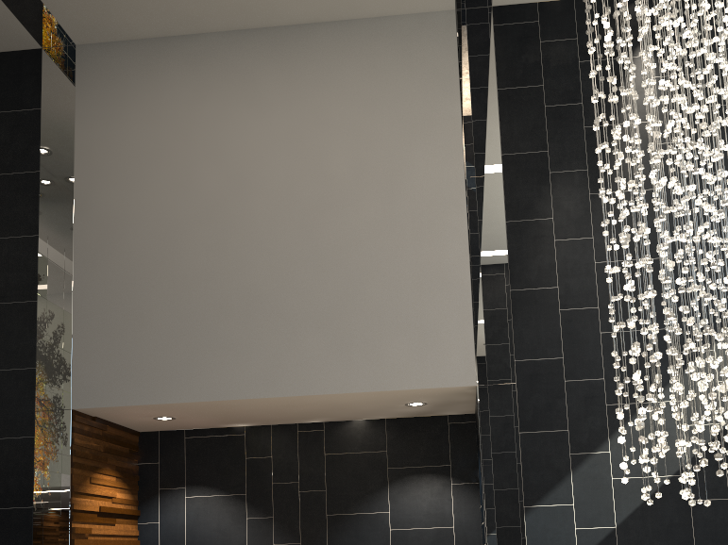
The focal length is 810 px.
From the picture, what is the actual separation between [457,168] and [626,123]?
1.70 metres

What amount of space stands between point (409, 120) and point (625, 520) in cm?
359

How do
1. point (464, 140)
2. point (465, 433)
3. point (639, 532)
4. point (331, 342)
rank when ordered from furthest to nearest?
point (465, 433)
point (464, 140)
point (331, 342)
point (639, 532)

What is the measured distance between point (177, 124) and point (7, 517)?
11.3ft

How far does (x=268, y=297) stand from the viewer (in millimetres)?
6583

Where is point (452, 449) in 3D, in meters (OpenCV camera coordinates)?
(0.81, 1.60, 7.27)

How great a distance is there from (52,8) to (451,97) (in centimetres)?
323

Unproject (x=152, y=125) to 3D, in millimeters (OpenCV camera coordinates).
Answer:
(-1739, -1172, 7201)

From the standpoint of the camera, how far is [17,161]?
7.25 m

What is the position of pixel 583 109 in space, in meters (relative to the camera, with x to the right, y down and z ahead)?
(1.74, -1.26, 6.77)

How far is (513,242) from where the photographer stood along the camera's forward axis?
6478mm

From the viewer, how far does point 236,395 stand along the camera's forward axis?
6351 mm

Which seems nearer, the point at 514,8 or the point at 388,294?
the point at 388,294

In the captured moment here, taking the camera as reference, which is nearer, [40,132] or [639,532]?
[639,532]

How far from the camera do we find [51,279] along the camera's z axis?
22.5 feet

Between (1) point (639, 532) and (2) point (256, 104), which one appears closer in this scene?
(1) point (639, 532)

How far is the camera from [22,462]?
21.0 ft

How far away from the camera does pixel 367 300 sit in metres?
6.47

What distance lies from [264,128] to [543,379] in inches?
121

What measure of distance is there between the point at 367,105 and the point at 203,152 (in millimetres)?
1396

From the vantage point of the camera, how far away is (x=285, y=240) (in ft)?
22.1

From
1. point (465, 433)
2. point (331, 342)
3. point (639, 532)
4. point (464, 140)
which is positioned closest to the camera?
point (639, 532)

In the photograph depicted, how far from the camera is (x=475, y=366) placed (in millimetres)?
6194
